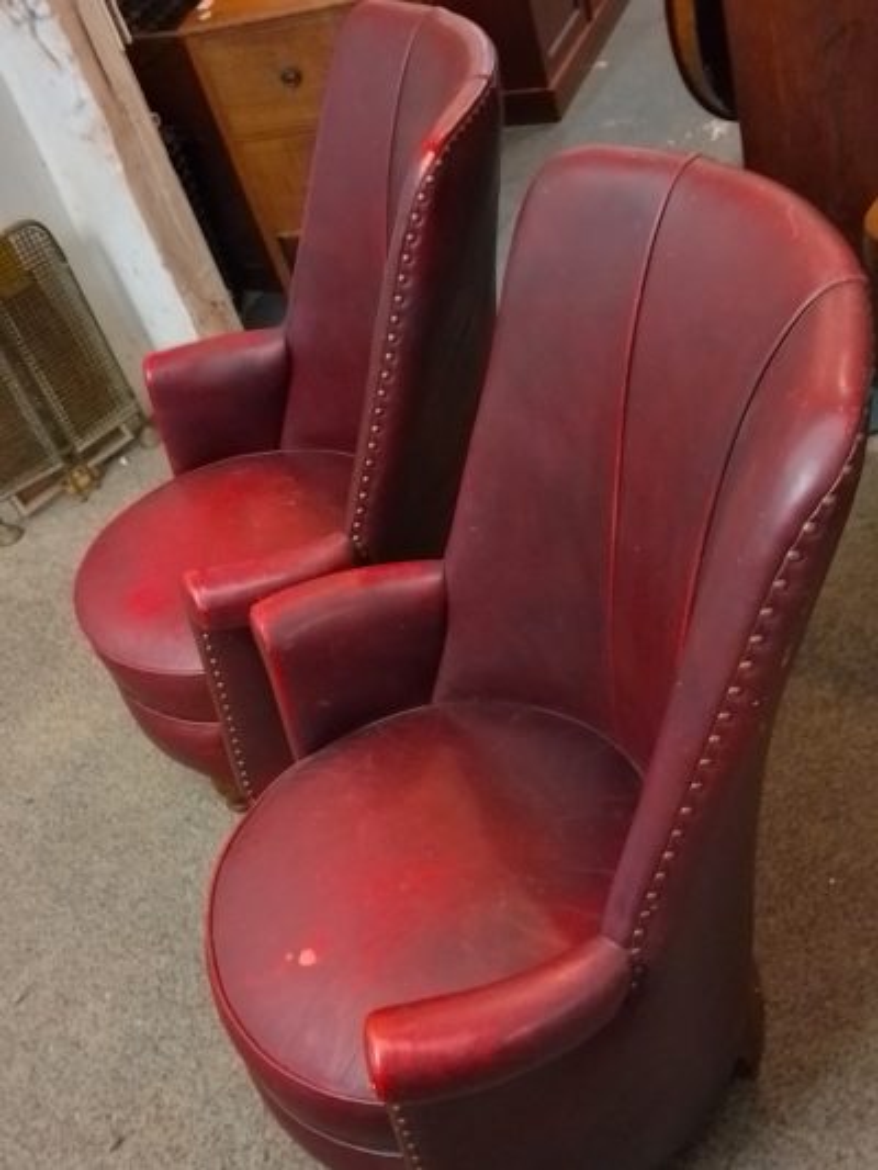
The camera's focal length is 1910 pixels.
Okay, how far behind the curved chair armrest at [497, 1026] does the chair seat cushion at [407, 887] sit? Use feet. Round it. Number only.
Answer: 1
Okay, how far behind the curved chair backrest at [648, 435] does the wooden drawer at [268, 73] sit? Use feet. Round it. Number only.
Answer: 6
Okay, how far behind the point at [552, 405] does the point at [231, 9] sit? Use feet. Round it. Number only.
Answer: 5
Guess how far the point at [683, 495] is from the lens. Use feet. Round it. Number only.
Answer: 6
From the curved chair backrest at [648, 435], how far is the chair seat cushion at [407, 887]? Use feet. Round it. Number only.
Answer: 2
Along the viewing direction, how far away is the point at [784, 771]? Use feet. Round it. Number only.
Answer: 8
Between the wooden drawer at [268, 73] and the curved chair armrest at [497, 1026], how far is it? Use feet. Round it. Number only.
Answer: 8
